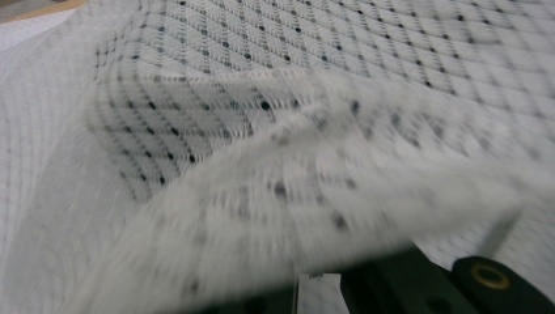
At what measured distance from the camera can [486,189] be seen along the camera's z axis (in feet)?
0.390

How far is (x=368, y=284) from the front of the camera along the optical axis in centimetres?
5.6

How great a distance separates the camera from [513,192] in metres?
0.122

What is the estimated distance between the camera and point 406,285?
4.9 cm

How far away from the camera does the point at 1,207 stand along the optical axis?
175 millimetres

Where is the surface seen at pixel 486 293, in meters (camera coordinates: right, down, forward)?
(0.037, 0.024, 0.050)

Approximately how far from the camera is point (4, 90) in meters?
0.223

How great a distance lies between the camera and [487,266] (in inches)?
2.20

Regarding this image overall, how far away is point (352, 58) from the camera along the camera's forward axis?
0.204 metres

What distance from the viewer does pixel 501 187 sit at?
4.82 inches
